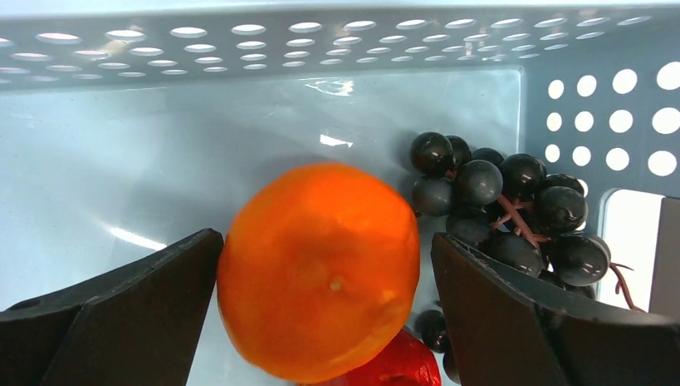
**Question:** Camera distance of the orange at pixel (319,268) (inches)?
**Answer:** approximately 4.6 in

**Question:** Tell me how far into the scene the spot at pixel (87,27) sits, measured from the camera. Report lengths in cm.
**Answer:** approximately 8.1 cm

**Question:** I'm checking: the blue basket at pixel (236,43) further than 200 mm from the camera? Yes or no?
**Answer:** no

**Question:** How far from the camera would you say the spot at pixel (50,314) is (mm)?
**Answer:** approximately 63 mm

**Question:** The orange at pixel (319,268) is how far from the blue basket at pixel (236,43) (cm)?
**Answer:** approximately 7.3 cm

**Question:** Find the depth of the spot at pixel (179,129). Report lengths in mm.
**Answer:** approximately 156 mm

